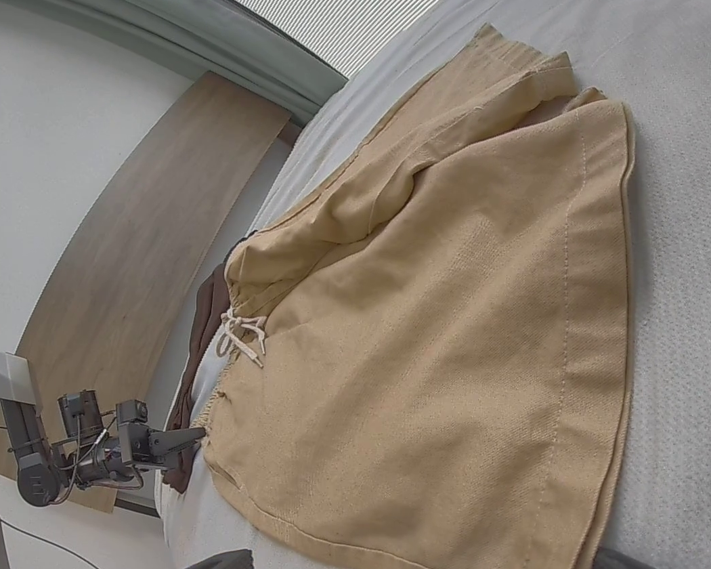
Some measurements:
In this image, is point x=411, y=342 over 4 inches away from the camera? Write 1 for yes and 0 for no.
1

Between point x=216, y=456 and point x=295, y=516, which is further from where the shot was taken?
point x=216, y=456

Which is nearer to the camera, would you say: point x=303, y=540 or point x=424, y=137?
point x=303, y=540

Find the distance between point x=570, y=88 and the camera. In inches, please. Round it. Number only.
6

Depth estimate for point x=403, y=234, please. In inches, please. Round it. Number only.
8

Find the distance between point x=295, y=516 and point x=424, y=137. In inches, please. Round it. Number only.
9

Please give distance of point x=570, y=88 from point x=216, y=456. In inches, please. Round it. Number only.
16

